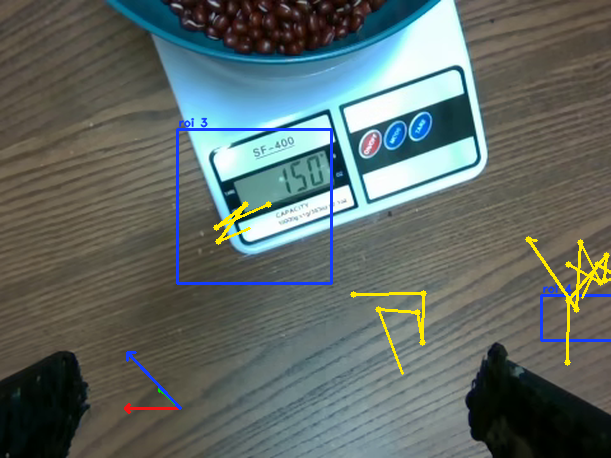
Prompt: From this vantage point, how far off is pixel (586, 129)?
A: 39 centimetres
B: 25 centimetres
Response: B: 25 centimetres

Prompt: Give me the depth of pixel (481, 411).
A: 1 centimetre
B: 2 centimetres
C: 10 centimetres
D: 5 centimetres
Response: C: 10 centimetres

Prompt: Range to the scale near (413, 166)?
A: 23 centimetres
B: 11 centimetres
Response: A: 23 centimetres

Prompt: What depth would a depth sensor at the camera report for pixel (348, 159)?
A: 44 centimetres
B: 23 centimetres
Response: B: 23 centimetres

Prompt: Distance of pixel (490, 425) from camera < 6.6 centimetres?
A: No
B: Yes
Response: A: No

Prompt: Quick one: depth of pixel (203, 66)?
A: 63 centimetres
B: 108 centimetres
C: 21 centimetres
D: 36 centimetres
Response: C: 21 centimetres

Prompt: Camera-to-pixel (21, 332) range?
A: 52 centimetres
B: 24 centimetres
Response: B: 24 centimetres

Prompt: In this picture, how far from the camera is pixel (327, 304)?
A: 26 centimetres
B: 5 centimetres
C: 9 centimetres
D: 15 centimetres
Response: A: 26 centimetres

